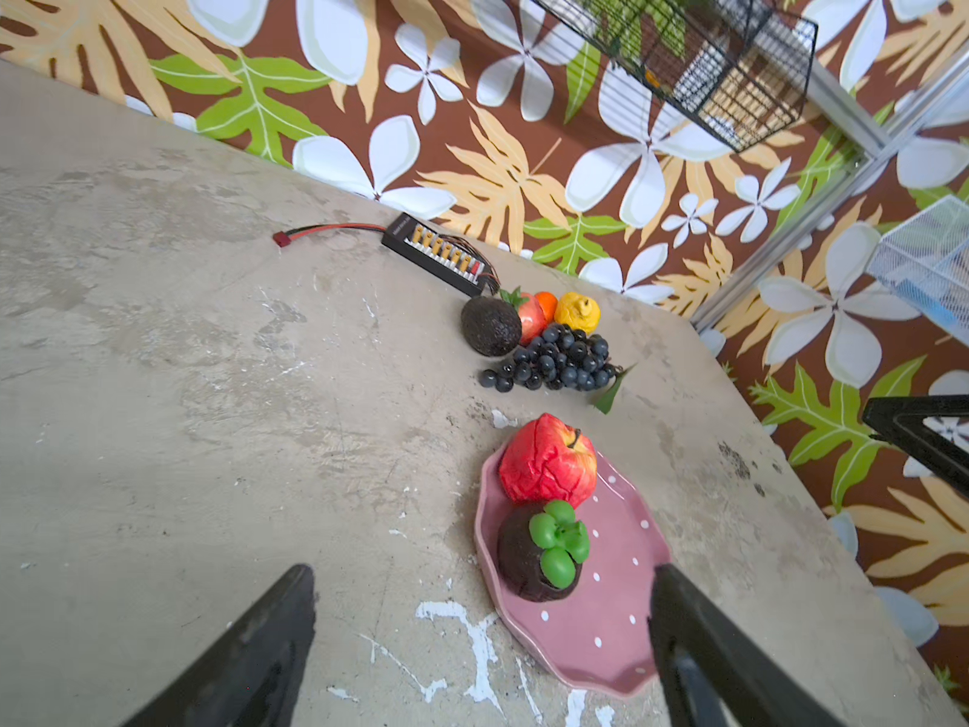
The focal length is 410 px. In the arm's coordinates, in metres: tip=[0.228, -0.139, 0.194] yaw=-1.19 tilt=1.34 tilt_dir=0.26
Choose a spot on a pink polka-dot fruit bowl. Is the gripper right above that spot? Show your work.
Pink polka-dot fruit bowl: at (584, 634)
Spot straight below the gripper: below the image
Error right in the image: about 0.175 m
Error up in the image: about 0.059 m
Image right, in the arm's axes = (cos(yaw), sin(yaw)) = (cos(-1.19), sin(-1.19)) = (0.372, -0.928)
Image up, in the arm's axes = (-sin(yaw), cos(yaw)) = (0.928, 0.372)
Move = error right * image right + error up * image up = 0.175 * (0.372, -0.928) + 0.059 * (0.928, 0.372) = (0.120, -0.140) m
Target = tip + move = (0.228, -0.139) + (0.120, -0.140) = (0.348, -0.279) m
Distance to move = sqrt(0.120^2 + (-0.140)^2) = 0.184 m
Lined up (within 0.02 m)? 0.184 >= 0.02, so no
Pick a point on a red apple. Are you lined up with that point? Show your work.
Red apple: at (548, 468)
Spot straight below the gripper: below the image
Error right in the image: about 0.115 m
Error up in the image: about 0.137 m
Image right, in the arm's axes = (cos(yaw), sin(yaw)) = (cos(-1.19), sin(-1.19)) = (0.372, -0.928)
Image up, in the arm's axes = (-sin(yaw), cos(yaw)) = (0.928, 0.372)
Move = error right * image right + error up * image up = 0.115 * (0.372, -0.928) + 0.137 * (0.928, 0.372) = (0.170, -0.056) m
Target = tip + move = (0.228, -0.139) + (0.170, -0.056) = (0.398, -0.195) m
Distance to move = sqrt(0.170^2 + (-0.056)^2) = 0.179 m
Lined up (within 0.02 m)? 0.179 >= 0.02, so no
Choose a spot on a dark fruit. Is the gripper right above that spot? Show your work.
Dark fruit: at (492, 324)
Spot straight below the gripper: below the image
Error right in the image: about 0.081 m
Error up in the image: about 0.299 m
Image right, in the arm's axes = (cos(yaw), sin(yaw)) = (cos(-1.19), sin(-1.19)) = (0.372, -0.928)
Image up, in the arm's axes = (-sin(yaw), cos(yaw)) = (0.928, 0.372)
Move = error right * image right + error up * image up = 0.081 * (0.372, -0.928) + 0.299 * (0.928, 0.372) = (0.308, 0.036) m
Target = tip + move = (0.228, -0.139) + (0.308, 0.036) = (0.536, -0.103) m
Distance to move = sqrt(0.308^2 + 0.036^2) = 0.310 m
Lined up (within 0.02 m)? 0.310 >= 0.02, so no
